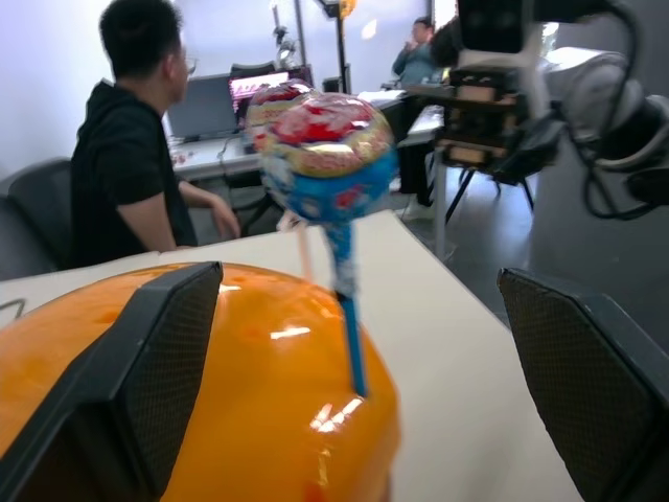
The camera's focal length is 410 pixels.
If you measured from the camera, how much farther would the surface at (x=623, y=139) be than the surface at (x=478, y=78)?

~8.2 cm

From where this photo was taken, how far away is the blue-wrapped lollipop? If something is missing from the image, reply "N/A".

~12.4 cm

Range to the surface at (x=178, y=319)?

~7.4 cm

